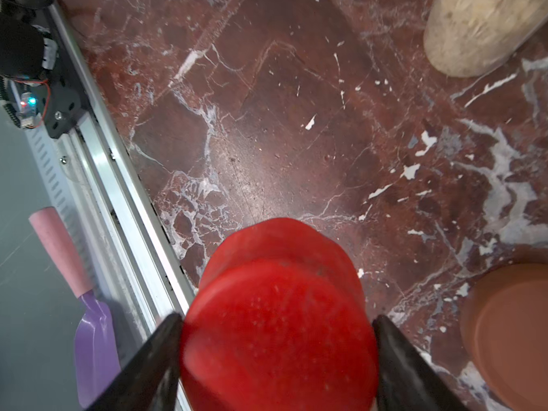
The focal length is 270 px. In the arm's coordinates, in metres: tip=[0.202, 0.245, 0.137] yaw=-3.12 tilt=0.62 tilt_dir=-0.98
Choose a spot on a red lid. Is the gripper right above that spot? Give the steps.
Red lid: pixel (280, 329)
Where the gripper would land: (335, 246)
Offset right in the image ≈ 0.009 m (measured parallel to the ground, though from here the point appears left of the landing spot)
Offset up in the image ≈ 0.010 m (measured parallel to the ground, though from here the point appears below the landing spot)
Image right, in the arm's axes = (cos(yaw), sin(yaw)) = (cos(-3.12), sin(-3.12)) = (-1.000, -0.022)
Image up, in the arm's axes = (-sin(yaw), cos(yaw)) = (0.022, -1.000)
Move = offset right * image right + offset up * image up = 0.009 * (-1.000, -0.022) + 0.010 * (0.022, -1.000) = (-0.009, -0.010) m
Target = tip + move = (0.202, 0.245) + (-0.009, -0.010) = (0.193, 0.235) m
Length of the move = sqrt((-0.009)^2 + (-0.010)^2) = 0.013 m
Lined up (within 0.02 m)? 0.013 < 0.02, so yes
